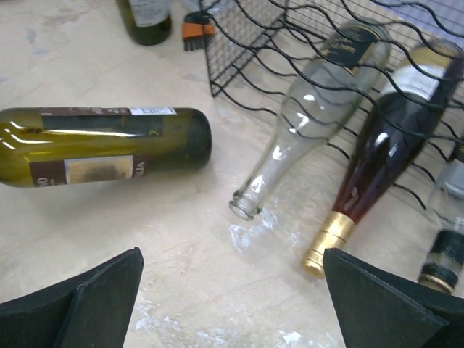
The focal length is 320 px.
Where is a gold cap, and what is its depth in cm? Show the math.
Pixel: (337, 228)
Opposite edges: (310, 273), (345, 215)
Size in the image = √((345 - 310)² + (273 - 215)²) = 68 px
Physical size ≈ 6.6 cm
Depth = focal length · physical size / size in the image = 320 · 6.6 / 68 = 31.1 cm
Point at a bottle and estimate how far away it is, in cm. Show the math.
Pixel: (386, 150)
Opposite edges: (356, 145), (403, 170)
Size in the image = √((403 - 356)² + (170 - 145)²) = 53 px
Physical size ≈ 5.5 cm
Depth = focal length · physical size / size in the image = 320 · 5.5 / 53 = 33.2 cm
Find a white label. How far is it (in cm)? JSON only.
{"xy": [412, 81], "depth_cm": 35.1}
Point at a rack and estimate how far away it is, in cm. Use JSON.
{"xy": [273, 32], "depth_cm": 49.9}
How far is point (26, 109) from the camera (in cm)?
28.1
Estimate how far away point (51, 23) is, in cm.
50.9
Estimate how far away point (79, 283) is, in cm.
9.5
